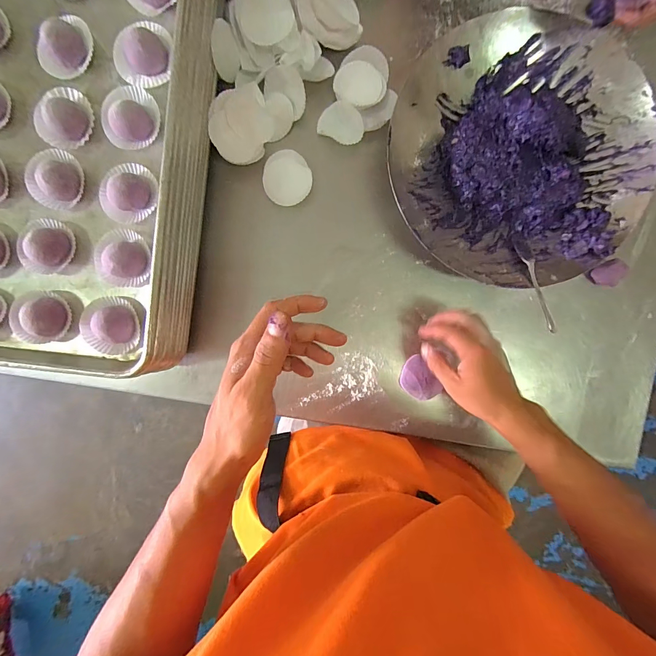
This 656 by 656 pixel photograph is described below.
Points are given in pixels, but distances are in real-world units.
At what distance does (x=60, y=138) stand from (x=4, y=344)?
0.740ft

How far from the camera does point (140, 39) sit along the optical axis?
336mm

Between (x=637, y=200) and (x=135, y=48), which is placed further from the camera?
(x=637, y=200)

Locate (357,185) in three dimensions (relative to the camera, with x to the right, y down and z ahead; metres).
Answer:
(0.039, -0.187, 0.452)

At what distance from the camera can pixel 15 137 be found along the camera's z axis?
37.4 centimetres

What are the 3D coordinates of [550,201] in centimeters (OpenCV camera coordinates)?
(26.7, -15.2, 41.4)

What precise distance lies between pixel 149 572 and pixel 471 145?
523 millimetres

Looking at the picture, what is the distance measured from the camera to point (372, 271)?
465 mm

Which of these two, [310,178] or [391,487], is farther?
[310,178]

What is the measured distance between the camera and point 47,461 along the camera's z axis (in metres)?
1.34

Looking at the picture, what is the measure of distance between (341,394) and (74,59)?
0.48 metres

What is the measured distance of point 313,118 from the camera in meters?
0.45

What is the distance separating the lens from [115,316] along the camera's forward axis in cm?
35.6

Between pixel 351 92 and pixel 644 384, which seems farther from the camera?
pixel 644 384

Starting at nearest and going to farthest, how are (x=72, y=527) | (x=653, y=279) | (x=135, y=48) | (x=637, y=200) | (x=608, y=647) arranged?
1. (x=608, y=647)
2. (x=135, y=48)
3. (x=637, y=200)
4. (x=653, y=279)
5. (x=72, y=527)

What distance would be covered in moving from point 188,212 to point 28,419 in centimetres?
147.6

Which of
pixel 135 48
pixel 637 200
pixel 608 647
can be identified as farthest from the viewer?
pixel 637 200

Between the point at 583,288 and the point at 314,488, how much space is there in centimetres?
44.0

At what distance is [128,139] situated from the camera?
0.35 m

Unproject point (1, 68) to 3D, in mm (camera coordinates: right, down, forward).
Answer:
(-347, -276, 367)

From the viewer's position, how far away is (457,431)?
48.1 cm

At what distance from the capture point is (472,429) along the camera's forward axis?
0.48 m

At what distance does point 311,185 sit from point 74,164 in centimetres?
25.9
